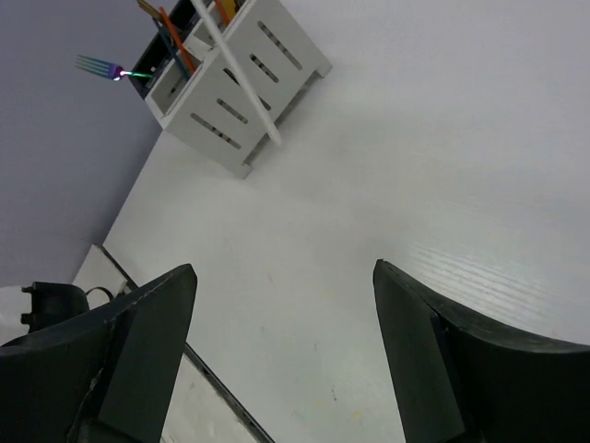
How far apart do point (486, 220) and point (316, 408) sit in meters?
0.21

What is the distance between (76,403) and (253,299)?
0.34 m

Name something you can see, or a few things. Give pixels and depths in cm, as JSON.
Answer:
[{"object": "orange stick", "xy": [182, 52], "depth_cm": 44.0}, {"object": "black caddy", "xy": [152, 76], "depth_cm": 47.6}, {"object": "white stick", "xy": [241, 78], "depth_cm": 40.4}, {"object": "purple fork", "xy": [96, 66], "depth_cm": 50.7}]

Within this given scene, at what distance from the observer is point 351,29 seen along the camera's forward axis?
467 mm

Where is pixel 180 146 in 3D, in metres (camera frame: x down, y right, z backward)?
(-0.136, -0.203, -0.635)

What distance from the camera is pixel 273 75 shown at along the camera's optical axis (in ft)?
1.42

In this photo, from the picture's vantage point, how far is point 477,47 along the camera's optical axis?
343mm

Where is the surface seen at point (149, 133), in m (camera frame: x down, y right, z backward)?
(-0.182, -0.295, -0.727)

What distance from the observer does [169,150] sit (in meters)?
0.65

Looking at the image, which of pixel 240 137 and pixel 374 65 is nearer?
pixel 374 65

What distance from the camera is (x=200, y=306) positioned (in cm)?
45.3

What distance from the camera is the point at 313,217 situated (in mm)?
394

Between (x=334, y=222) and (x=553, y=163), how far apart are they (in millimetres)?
191

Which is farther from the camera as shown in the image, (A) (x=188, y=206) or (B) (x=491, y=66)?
(A) (x=188, y=206)

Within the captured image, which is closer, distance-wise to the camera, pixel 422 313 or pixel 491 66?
pixel 422 313

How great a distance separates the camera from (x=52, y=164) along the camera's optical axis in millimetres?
633

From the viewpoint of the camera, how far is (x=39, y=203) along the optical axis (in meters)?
0.64

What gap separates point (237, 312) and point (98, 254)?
397 mm
